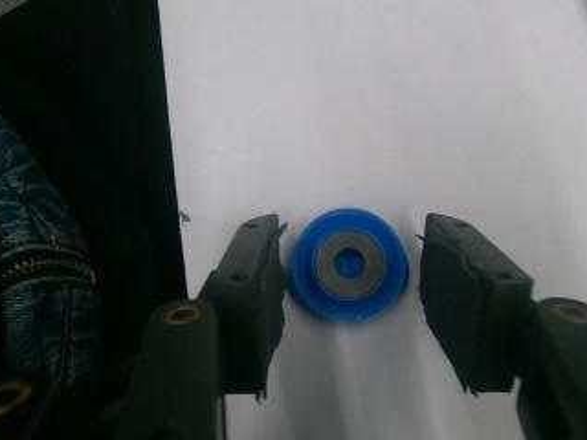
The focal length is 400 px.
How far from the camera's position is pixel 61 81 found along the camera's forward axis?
223 mm

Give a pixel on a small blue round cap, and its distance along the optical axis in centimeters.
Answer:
[327,241], 10.2 centimeters

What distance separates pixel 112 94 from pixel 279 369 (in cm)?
18.3

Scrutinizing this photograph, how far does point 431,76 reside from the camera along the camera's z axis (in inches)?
4.63

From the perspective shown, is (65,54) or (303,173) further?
(65,54)

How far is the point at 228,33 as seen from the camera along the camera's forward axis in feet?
0.406

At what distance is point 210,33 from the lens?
0.124m

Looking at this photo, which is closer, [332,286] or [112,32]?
[332,286]

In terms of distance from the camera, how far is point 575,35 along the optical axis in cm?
11.7

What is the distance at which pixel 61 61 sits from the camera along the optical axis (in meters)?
0.229

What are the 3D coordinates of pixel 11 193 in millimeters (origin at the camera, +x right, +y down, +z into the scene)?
(-117, -11, 172)

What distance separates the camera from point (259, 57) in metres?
0.122

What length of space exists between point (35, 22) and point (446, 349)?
0.941 feet

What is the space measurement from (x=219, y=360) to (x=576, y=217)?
0.344 feet

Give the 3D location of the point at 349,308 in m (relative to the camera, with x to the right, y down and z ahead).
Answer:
(0.014, 0.023, 0.101)

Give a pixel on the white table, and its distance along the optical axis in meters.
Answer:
(406, 101), 0.117 meters

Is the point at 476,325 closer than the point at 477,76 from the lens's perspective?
Yes

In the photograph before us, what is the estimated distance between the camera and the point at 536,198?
10.9cm
